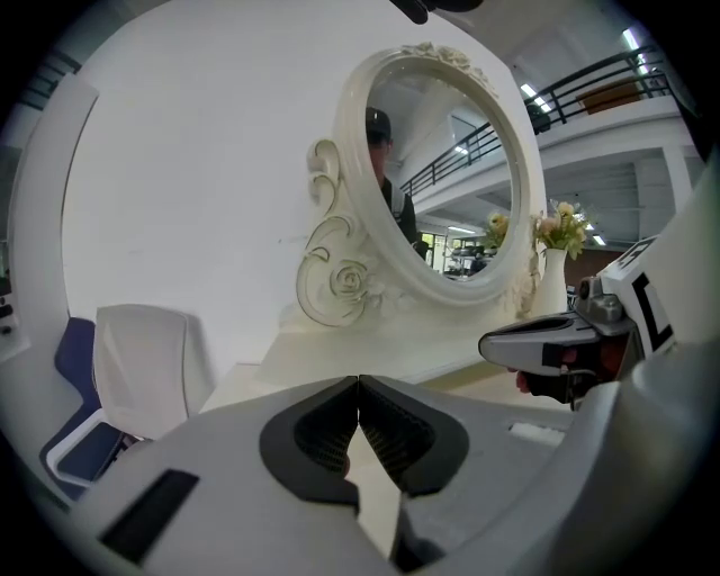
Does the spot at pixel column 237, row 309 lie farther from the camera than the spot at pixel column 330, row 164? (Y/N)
Y
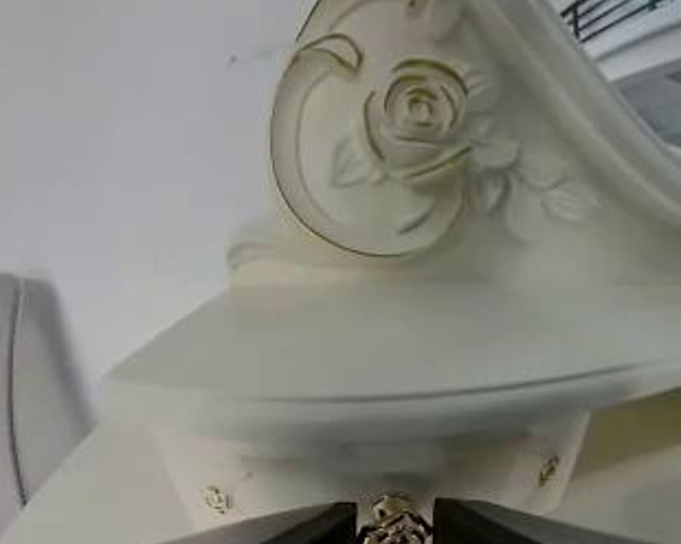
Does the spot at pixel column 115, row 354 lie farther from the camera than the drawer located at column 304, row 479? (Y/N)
Y
